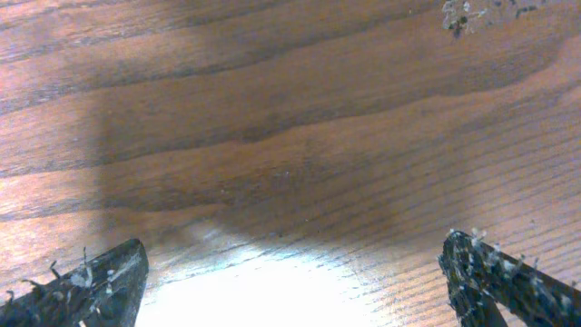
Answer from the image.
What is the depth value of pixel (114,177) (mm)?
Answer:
That's 102 millimetres.
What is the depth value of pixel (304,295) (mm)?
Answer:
That's 113 millimetres.
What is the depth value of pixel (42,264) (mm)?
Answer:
That's 102 millimetres.
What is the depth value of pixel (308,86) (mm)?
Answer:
That's 106 millimetres.
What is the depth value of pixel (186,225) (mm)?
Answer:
That's 106 millimetres.
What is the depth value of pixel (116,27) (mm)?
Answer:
That's 98 millimetres.
